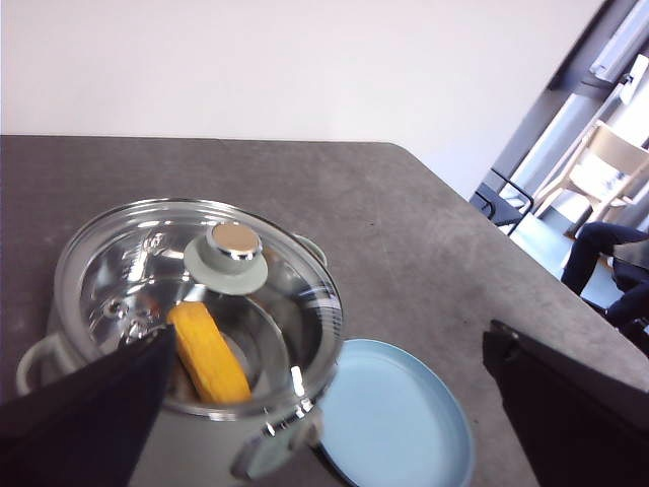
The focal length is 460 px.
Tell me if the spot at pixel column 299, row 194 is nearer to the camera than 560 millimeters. no
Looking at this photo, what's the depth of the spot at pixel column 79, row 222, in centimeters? ~58.7 centimeters
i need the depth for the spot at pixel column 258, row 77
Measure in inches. ~33.6 inches
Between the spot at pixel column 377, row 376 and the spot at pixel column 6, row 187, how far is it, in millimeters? ~528 millimeters
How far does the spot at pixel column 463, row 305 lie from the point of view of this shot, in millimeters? ~771 millimeters
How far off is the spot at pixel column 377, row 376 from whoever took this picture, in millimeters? ~573 millimeters
